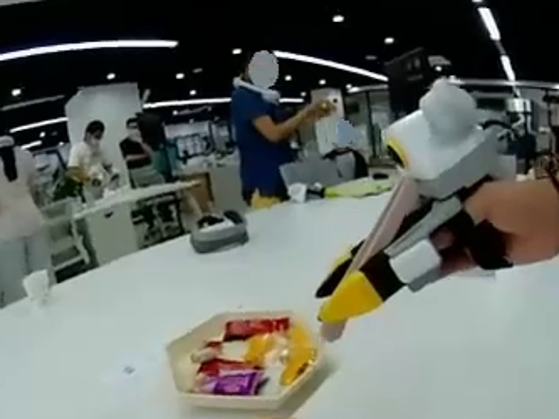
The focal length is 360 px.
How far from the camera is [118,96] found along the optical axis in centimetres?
529.8

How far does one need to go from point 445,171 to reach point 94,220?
8.998 ft

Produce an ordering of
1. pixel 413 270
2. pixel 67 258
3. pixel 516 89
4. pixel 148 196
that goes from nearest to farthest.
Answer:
pixel 413 270, pixel 67 258, pixel 148 196, pixel 516 89

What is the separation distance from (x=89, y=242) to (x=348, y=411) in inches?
105.37

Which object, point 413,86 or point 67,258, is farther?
point 67,258

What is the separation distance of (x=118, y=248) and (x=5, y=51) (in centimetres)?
264.6

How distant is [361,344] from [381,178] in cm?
164.9

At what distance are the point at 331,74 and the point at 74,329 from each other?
6181 mm

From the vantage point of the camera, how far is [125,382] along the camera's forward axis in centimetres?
40.1

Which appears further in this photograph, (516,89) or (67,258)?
(516,89)

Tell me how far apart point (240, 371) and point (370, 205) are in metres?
1.045

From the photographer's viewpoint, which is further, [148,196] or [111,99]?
[111,99]

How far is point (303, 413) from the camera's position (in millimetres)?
330

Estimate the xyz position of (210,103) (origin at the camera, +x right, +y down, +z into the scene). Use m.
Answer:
(-1.144, -1.882, 5.921)

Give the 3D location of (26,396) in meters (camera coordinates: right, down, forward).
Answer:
(-0.370, 0.251, 0.365)

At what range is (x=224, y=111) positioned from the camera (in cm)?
597.6

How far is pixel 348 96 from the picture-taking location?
592.6 centimetres

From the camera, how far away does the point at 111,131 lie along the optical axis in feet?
17.136

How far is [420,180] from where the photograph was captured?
0.248 meters

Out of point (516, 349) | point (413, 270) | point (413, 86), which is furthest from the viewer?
point (413, 86)

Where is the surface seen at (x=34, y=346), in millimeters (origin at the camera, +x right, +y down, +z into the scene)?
(-457, 231, 510)

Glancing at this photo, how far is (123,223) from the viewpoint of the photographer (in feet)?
8.783

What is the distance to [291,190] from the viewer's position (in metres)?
1.560
